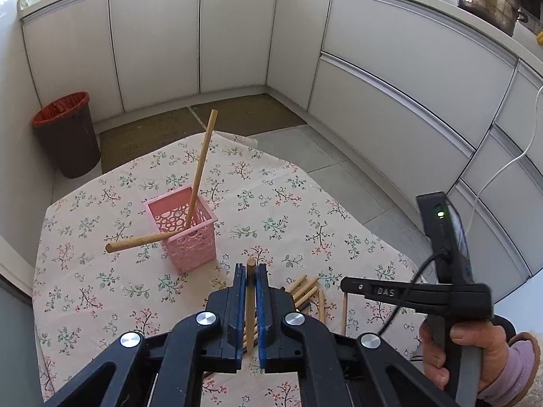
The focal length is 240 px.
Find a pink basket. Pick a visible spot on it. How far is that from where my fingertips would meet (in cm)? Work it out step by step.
Where the fingertips would meet: pixel (252, 275), depth ~ 13.1 cm
Pink basket: pixel (189, 248), depth ~ 32.2 cm
Ahead = object depth - fingertip depth = 32.2 - 13.1 = 19.1 cm
Right of the fingertips ~ -8.5 cm
Down from the fingertips ~ 1.5 cm
Distance = sqrt(ahead**2 + right**2 + down**2) = sqrt(19.1**2 + (-8.5)**2 + 1.5**2) = 21.0 cm
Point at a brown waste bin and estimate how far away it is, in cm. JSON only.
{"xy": [63, 126], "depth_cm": 64.0}
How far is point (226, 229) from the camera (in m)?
0.418
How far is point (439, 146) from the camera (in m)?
0.578
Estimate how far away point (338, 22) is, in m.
0.697
